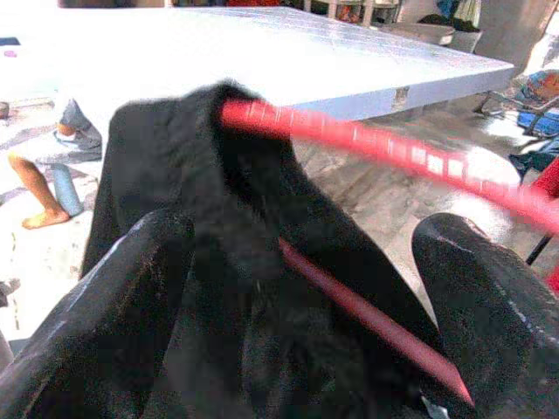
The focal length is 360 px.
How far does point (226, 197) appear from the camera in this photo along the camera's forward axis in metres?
0.09

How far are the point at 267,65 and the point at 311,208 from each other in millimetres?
470

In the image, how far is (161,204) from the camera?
0.11 meters

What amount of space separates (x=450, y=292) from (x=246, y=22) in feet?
2.96

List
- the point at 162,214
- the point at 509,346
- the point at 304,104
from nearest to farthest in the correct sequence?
the point at 509,346 → the point at 162,214 → the point at 304,104

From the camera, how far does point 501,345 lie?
0.208 feet

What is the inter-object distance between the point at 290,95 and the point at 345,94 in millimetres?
76

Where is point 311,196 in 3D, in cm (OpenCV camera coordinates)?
(0.9, -0.4, 11.4)

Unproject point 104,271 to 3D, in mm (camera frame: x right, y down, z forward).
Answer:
(-33, 12, 67)

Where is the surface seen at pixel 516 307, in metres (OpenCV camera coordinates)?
(0.040, 0.017, 0.060)

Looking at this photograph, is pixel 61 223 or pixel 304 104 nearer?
pixel 304 104

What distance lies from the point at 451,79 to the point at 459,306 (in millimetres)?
619

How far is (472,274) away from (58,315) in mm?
78

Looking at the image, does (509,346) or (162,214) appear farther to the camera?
(162,214)

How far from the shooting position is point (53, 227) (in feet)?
3.67

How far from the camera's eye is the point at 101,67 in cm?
46.3

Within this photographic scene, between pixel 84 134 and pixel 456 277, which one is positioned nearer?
pixel 456 277

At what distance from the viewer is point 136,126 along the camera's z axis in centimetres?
10.7

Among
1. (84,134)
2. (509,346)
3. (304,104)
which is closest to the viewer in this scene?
(509,346)

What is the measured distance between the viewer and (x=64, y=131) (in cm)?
98.4

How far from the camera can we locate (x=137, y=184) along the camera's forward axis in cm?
11.1

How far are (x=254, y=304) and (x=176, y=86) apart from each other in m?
0.37

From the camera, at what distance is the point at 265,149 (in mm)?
104
